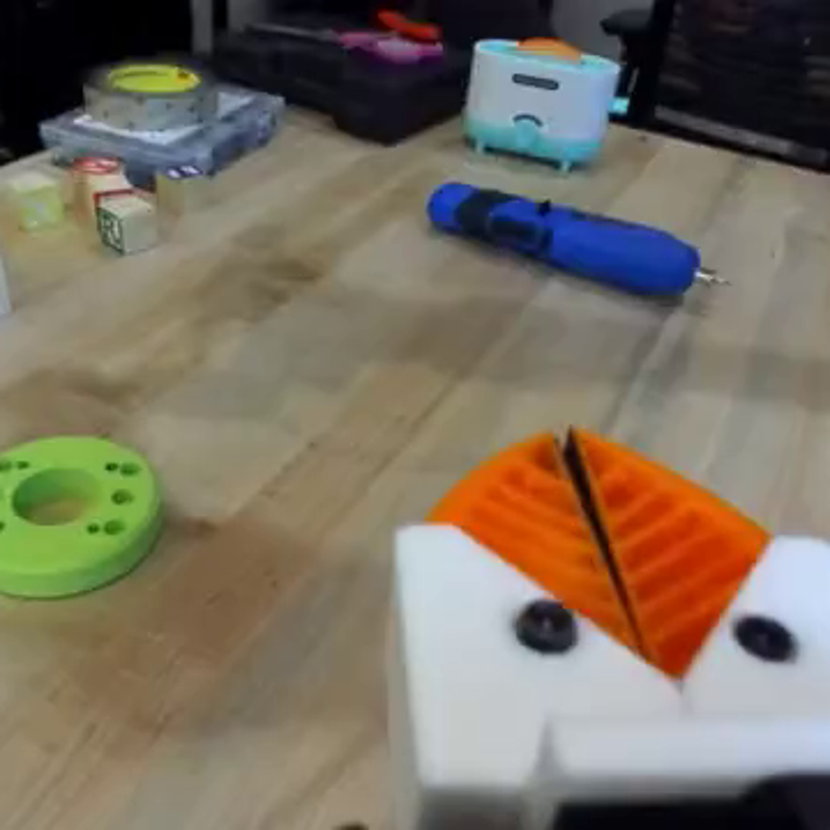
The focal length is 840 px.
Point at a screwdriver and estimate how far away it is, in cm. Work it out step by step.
Pixel: (623, 254)
Edges: (427, 206), (722, 280)
Size in pixels = sqrt((722 - 427)**2 + (280 - 206)**2) = 304 px
Real size ~ 23.0 cm
Depth = focal length * real size / size in pixels = 840 * 23.0 / 304 = 63.6 cm
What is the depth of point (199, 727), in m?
0.310
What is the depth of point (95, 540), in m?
0.352
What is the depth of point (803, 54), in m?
1.551
